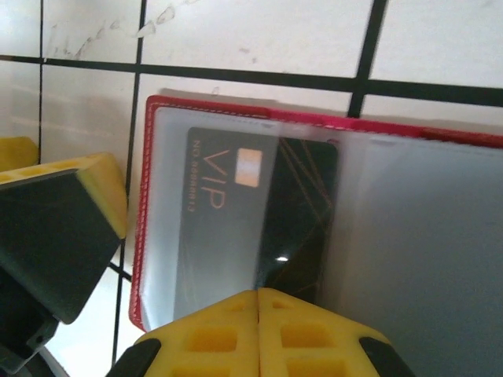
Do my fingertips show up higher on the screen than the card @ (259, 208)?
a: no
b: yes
a

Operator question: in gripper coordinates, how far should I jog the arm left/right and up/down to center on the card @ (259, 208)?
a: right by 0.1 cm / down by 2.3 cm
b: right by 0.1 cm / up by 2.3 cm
b

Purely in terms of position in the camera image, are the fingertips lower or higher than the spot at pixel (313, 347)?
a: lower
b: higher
b

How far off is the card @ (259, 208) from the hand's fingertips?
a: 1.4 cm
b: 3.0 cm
b

